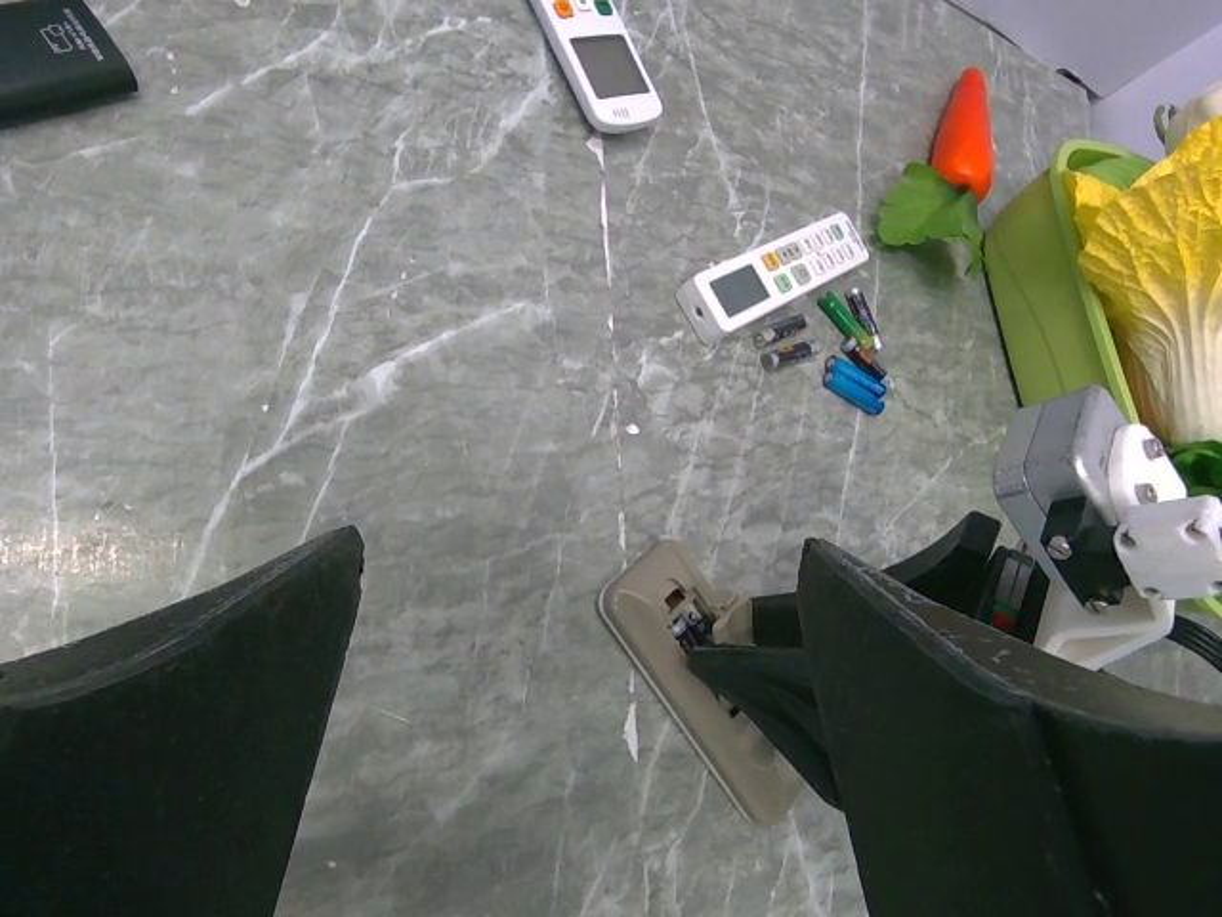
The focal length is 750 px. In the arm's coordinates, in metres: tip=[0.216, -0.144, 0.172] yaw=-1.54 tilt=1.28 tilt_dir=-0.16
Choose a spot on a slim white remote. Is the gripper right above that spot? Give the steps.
Slim white remote: at (587, 37)
Going straight down, the gripper lands at: (368, 631)
Error right in the image ≈ 0.071 m
Error up in the image ≈ 0.311 m
Image right, in the arm's axes = (cos(yaw), sin(yaw)) = (cos(-1.54), sin(-1.54)) = (0.031, -1.000)
Image up, in the arm's axes = (-sin(yaw), cos(yaw)) = (1.000, 0.031)
Move = error right × image right + error up × image up = 0.071 × (0.031, -1.000) + 0.311 × (1.000, 0.031) = (0.313, -0.061) m
Goal = tip + move = (0.216, -0.144) + (0.313, -0.061) = (0.529, -0.205) m
Length of the move = √(0.313² + (-0.061)²) = 0.319 m
Lined up (within 0.02 m)? 0.319 ≥ 0.02, so no
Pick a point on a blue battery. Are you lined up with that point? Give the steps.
Blue battery: at (837, 383)
Going straight down, the gripper lands at: (368, 631)
Error right in the image ≈ 0.251 m
Error up in the image ≈ 0.160 m
Image right, in the arm's axes = (cos(yaw), sin(yaw)) = (cos(-1.54), sin(-1.54)) = (0.031, -1.000)
Image up, in the arm's axes = (-sin(yaw), cos(yaw)) = (1.000, 0.031)
Move = error right × image right + error up × image up = 0.251 × (0.031, -1.000) + 0.160 × (1.000, 0.031) = (0.168, -0.246) m
Goal = tip + move = (0.216, -0.144) + (0.168, -0.246) = (0.384, -0.390) m
Length of the move = √(0.168² + (-0.246)²) = 0.298 m
Lined up (within 0.02 m)? 0.298 ≥ 0.02, so no
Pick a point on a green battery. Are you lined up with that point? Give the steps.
Green battery: at (833, 306)
Going straight down, the gripper lands at: (368, 631)
Error right in the image ≈ 0.253 m
Error up in the image ≈ 0.211 m
Image right, in the arm's axes = (cos(yaw), sin(yaw)) = (cos(-1.54), sin(-1.54)) = (0.031, -1.000)
Image up, in the arm's axes = (-sin(yaw), cos(yaw)) = (1.000, 0.031)
Move = error right × image right + error up × image up = 0.253 × (0.031, -1.000) + 0.211 × (1.000, 0.031) = (0.219, -0.246) m
Goal = tip + move = (0.216, -0.144) + (0.219, -0.246) = (0.435, -0.390) m
Length of the move = √(0.219² + (-0.246)²) = 0.329 m
Lined up (within 0.02 m)? 0.329 ≥ 0.02, so no
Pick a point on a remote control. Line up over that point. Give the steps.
Remote control: at (739, 291)
Going straight down, the gripper lands at: (368, 631)
Error right in the image ≈ 0.169 m
Error up in the image ≈ 0.189 m
Image right, in the arm's axes = (cos(yaw), sin(yaw)) = (cos(-1.54), sin(-1.54)) = (0.031, -1.000)
Image up, in the arm's axes = (-sin(yaw), cos(yaw)) = (1.000, 0.031)
Move = error right × image right + error up × image up = 0.169 × (0.031, -1.000) + 0.189 × (1.000, 0.031) = (0.194, -0.163) m
Goal = tip + move = (0.216, -0.144) + (0.194, -0.163) = (0.410, -0.307) m
Length of the move = √(0.194² + (-0.163)²) = 0.253 m
Already lined up (within 0.02 m)? 0.253 ≥ 0.02, so no
